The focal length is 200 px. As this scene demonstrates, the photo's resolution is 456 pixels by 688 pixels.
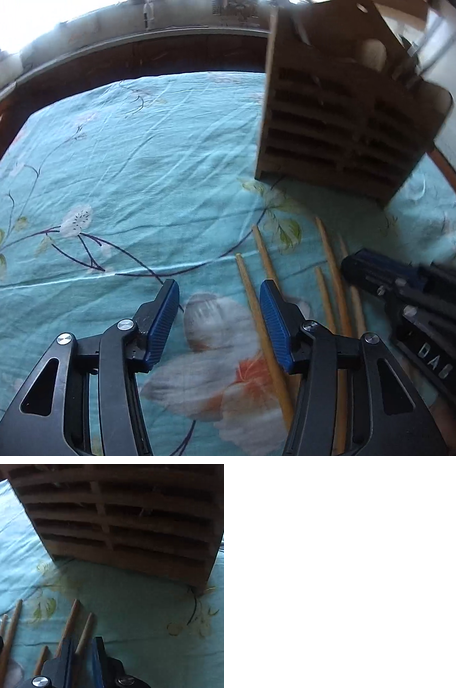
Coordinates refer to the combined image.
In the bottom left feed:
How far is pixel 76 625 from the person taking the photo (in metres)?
0.135

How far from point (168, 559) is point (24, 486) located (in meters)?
0.111

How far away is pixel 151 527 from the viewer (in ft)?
0.365

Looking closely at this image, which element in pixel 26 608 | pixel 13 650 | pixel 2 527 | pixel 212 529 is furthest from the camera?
pixel 2 527

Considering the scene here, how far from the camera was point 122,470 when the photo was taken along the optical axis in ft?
0.293

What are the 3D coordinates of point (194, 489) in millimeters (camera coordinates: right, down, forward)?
(41, -42, 83)

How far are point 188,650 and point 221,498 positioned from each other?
0.295 feet

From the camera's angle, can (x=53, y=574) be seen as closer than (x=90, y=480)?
No

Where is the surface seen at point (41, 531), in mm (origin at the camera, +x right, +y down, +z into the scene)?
(-58, -39, 155)

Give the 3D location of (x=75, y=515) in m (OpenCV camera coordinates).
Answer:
(-0.023, -0.041, 0.126)

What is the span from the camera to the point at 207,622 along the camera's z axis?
0.123 m

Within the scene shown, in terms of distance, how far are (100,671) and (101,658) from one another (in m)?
0.011

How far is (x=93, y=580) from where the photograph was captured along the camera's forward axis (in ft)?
0.522

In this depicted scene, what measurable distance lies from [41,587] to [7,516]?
0.176 metres

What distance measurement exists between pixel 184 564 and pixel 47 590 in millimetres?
109

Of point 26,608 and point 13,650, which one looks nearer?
point 13,650

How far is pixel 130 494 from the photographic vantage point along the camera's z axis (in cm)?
9.9

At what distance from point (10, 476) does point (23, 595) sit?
0.334 feet

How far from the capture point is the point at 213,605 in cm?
13.0

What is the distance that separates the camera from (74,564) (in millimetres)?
173

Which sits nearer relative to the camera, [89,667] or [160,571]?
[89,667]

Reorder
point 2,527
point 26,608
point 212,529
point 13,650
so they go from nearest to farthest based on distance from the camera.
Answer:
point 212,529 → point 13,650 → point 26,608 → point 2,527

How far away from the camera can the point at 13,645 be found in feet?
0.423
